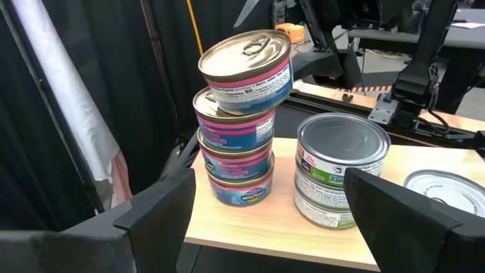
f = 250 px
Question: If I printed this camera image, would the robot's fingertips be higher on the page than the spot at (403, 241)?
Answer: yes

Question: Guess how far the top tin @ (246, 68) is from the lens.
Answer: 20.4 centimetres

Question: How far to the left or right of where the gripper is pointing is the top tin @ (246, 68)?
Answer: 0.9 centimetres to the left

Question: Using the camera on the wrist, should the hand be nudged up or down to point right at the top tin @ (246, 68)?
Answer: up

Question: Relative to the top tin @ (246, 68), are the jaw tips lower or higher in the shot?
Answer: lower

